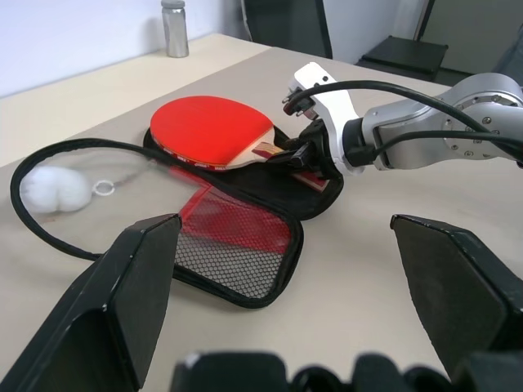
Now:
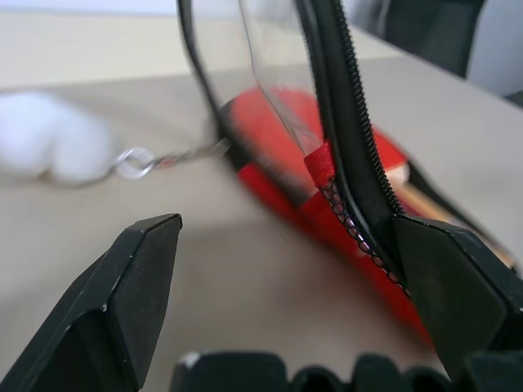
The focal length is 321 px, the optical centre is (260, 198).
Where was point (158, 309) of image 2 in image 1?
on the gripper
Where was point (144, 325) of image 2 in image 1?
on the gripper
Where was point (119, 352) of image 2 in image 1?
on the gripper
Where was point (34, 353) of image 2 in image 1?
on the gripper
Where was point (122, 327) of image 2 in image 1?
on the gripper
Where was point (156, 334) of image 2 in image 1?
on the gripper
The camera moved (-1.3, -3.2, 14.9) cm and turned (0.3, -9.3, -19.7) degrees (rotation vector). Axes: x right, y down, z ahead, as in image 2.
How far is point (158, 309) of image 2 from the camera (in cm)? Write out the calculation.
In image 1: it moves with the camera, so can't triangulate
Depth ≈ 8.1 cm
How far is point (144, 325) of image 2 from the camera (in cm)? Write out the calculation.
In image 1: it moves with the camera, so can't triangulate
Depth ≈ 7.1 cm
